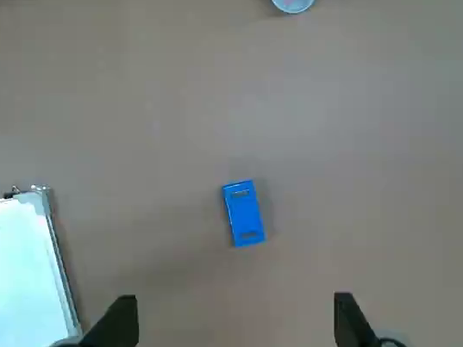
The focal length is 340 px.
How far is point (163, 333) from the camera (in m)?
0.606
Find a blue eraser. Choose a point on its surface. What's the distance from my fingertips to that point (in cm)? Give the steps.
Where the fingertips would meet: at (238, 295), depth ≈ 15.6 cm
Blue eraser: at (240, 195), depth ≈ 56.1 cm
Forward = object depth - fingertip depth = 56.1 - 15.6 = 40.5 cm
Right of the fingertips ≈ -2.0 cm
Down from the fingertips ≈ -2.8 cm
Total distance = sqrt(forward^2 + right^2 + down^2) = sqrt(40.5^2 + (-2.0)^2 + (-2.8)^2) = 40.6 cm
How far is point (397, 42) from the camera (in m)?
0.581
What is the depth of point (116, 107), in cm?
57.3
